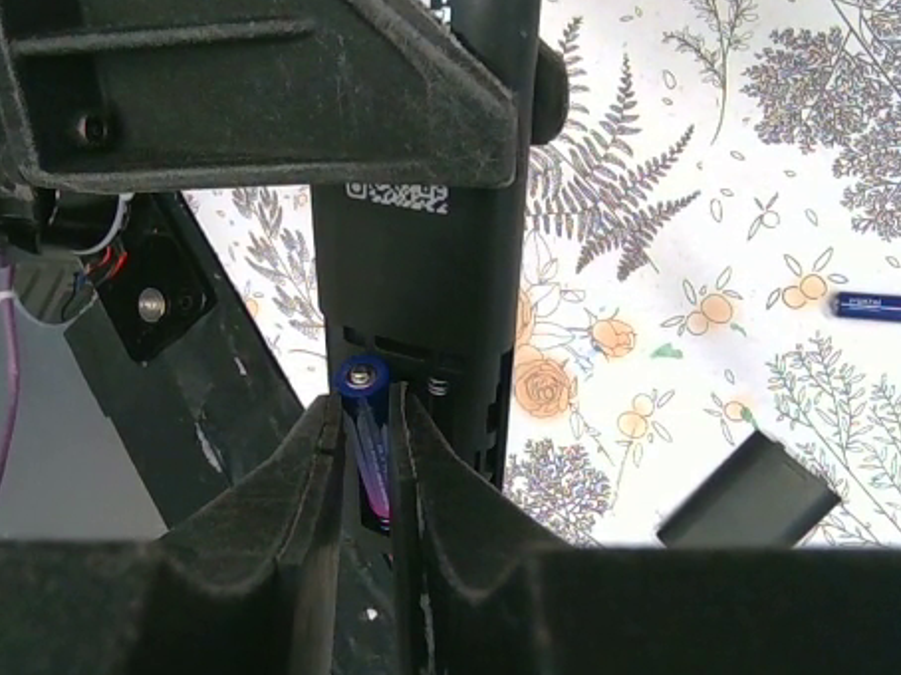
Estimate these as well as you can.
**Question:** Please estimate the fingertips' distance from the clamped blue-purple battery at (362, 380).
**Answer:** 0.006 m

